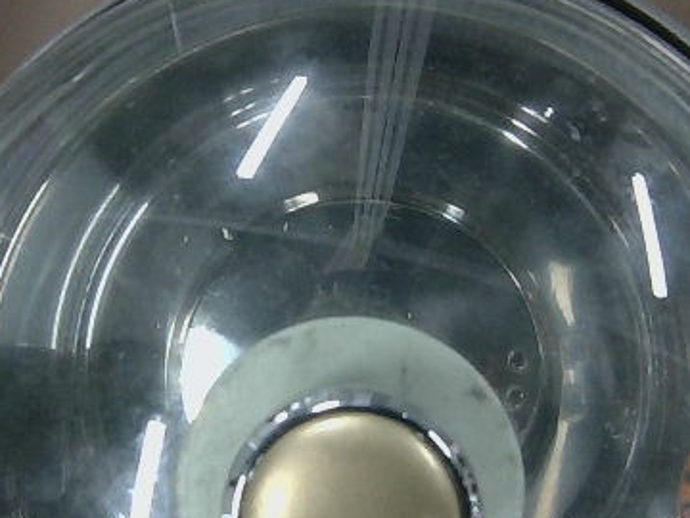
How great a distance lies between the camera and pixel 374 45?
217 millimetres

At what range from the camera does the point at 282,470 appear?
15.1 cm

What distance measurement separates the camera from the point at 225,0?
0.693ft

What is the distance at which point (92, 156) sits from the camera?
0.223 metres

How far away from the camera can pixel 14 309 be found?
22.4cm

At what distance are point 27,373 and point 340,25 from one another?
0.383ft

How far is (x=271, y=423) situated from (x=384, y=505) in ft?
0.080

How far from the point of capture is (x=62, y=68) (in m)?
0.212

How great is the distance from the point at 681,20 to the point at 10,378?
271 millimetres

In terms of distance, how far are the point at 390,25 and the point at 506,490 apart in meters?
0.110

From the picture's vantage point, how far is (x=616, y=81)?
0.212m

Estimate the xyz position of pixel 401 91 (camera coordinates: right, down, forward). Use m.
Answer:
(0.014, -0.041, 0.221)

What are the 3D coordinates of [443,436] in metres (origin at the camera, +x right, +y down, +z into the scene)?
(0.017, 0.031, 0.155)

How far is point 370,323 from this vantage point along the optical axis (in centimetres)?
17.8

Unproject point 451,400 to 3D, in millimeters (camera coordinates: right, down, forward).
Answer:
(21, 27, 173)

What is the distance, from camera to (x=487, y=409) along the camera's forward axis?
0.580ft

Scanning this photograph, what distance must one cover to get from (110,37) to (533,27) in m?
0.099

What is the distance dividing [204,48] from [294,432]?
0.345 ft
